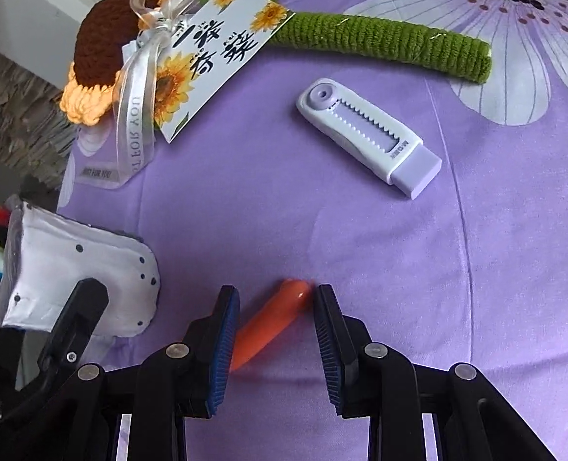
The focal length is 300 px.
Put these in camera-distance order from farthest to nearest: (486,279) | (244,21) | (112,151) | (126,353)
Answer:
(112,151) → (126,353) → (244,21) → (486,279)

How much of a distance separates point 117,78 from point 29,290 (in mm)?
208

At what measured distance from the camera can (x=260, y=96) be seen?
172 mm

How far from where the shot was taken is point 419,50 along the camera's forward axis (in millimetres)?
115

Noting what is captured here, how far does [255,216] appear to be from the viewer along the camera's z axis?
0.153 m

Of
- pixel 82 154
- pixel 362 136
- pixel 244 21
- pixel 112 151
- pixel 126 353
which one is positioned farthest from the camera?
pixel 82 154

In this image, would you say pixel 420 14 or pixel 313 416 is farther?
pixel 420 14

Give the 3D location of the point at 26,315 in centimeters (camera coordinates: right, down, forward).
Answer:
(-12.0, 4.2, 9.9)

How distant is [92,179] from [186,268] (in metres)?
0.173

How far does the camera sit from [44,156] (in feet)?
3.295

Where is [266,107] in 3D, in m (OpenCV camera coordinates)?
(-0.010, -0.073, 0.168)

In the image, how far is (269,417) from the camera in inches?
4.87

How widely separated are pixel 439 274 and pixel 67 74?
823 mm

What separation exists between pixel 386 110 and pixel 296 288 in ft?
0.310

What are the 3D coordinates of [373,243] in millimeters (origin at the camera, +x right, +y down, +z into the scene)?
(38, 6, 123)

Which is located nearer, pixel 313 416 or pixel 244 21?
pixel 313 416

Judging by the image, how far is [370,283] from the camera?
12.0 centimetres

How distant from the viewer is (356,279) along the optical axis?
0.123m

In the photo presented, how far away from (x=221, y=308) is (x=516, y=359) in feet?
0.383

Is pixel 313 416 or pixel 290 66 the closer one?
pixel 313 416

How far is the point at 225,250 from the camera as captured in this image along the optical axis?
0.157m

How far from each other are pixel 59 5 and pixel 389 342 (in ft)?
2.385

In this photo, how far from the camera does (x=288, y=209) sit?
0.146 m
